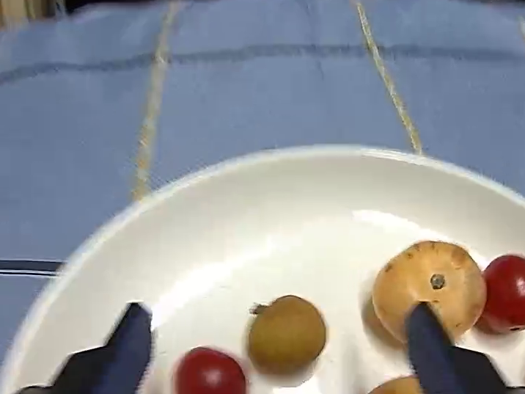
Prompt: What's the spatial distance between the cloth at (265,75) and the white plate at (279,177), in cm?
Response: About 12.4 cm, straight-line.

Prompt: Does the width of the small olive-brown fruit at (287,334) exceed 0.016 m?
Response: yes

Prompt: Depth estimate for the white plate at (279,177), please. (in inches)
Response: I'd estimate 7.8 in.

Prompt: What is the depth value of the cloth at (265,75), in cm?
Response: The depth is 29.7 cm.

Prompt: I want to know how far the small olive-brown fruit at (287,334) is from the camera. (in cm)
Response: Approximately 15.3 cm.

